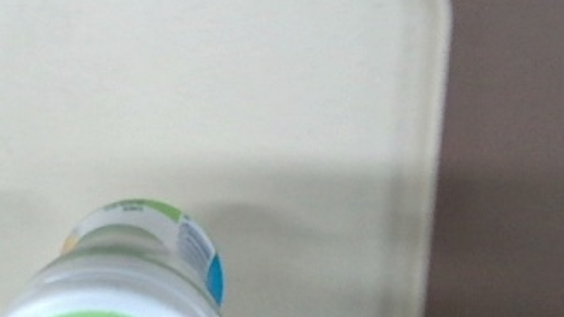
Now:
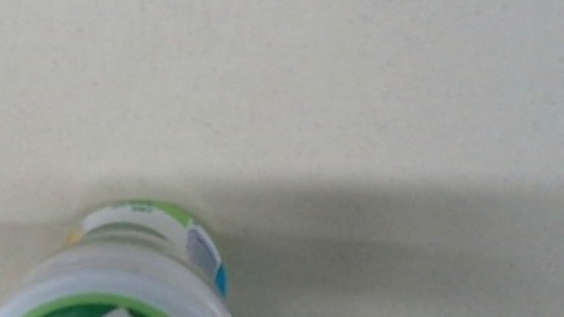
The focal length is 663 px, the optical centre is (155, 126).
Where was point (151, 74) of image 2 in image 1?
[28, 56]
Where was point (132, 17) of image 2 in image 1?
[14, 16]
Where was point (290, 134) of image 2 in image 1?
[124, 98]
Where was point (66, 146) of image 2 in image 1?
out of view
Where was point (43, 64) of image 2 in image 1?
out of view
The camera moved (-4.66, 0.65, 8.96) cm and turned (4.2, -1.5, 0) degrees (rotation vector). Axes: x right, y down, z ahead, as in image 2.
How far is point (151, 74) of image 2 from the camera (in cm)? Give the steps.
In image 1: (28, 56)
Lens distortion: small
With the camera's turn undone = (28, 56) rotated by (-4.2, 1.5, 0) degrees = (47, 105)
Parallax in x = 47 - 151 = -104 px
Pixels from centre = 47 - 155 = -108 px
Depth = (focal length * move right - pixels from centre * move ahead) / parallax = (663 * (-4.66) - (-108) * 8.96) / (-104) = (-3089.58 - (-967.68)) / (-104) = -2121.9 / (-104) = 20.4 cm
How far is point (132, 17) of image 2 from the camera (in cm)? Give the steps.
In image 1: (14, 16)
Lens distortion: small
With the camera's turn undone = (14, 16) rotated by (-4.2, 1.5, 0) degrees = (33, 66)
Parallax in x = 33 - 132 = -99 px
Pixels from centre = 33 - 155 = -122 px
Depth = (focal length * move right - pixels from centre * move ahead) / parallax = (663 * (-4.66) - (-122) * 8.96) / (-99) = (-3089.58 - (-1093.12)) / (-99) = -1996.46 / (-99) = 20.2 cm
